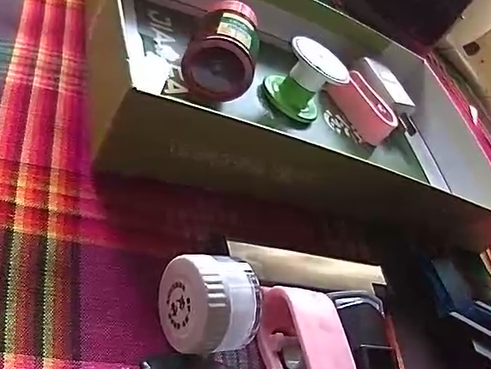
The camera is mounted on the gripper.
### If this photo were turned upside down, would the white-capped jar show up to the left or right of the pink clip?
right

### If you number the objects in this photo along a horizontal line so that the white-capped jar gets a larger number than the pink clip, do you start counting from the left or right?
right

